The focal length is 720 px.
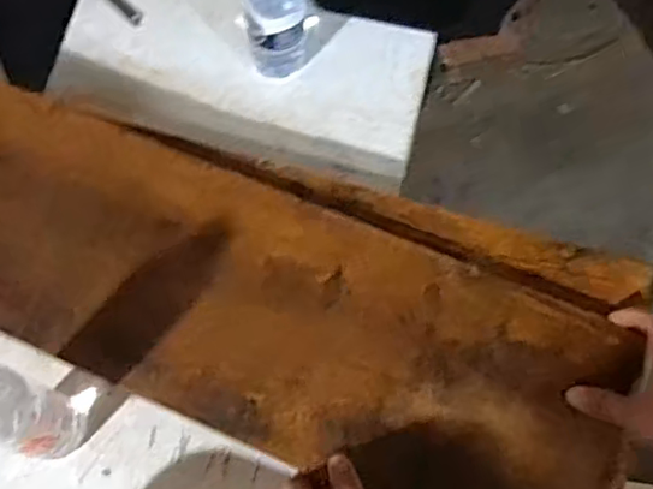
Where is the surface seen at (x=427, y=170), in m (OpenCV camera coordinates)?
(0.227, -0.168, 1.711)

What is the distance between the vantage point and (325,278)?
0.677 metres

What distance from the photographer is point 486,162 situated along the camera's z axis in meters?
1.746

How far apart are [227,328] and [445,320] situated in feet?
0.654

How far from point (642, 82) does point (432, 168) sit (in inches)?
18.98

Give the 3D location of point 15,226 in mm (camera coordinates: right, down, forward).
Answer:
(-304, -18, 684)

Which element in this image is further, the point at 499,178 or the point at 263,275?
the point at 499,178

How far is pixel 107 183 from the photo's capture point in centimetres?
69.0

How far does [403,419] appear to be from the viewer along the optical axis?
0.645m

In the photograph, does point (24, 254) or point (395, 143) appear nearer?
point (24, 254)

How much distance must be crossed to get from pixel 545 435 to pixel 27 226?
0.519m

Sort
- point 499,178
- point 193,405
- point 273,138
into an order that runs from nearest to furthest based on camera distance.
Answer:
1. point 193,405
2. point 273,138
3. point 499,178

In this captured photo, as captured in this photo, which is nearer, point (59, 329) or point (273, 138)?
point (59, 329)

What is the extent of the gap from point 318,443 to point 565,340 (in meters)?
0.240

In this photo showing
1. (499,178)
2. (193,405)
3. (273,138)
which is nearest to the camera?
(193,405)

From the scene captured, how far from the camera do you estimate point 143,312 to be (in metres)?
0.660

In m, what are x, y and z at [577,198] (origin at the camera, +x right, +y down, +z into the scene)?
(0.585, -0.103, 1.775)

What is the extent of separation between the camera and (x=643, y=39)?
167.6cm

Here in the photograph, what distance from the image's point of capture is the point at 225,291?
673 millimetres

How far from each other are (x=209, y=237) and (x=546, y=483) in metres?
0.376

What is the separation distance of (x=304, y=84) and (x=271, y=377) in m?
0.346

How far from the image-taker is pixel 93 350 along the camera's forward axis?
0.644 meters

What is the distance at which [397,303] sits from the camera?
0.672 metres
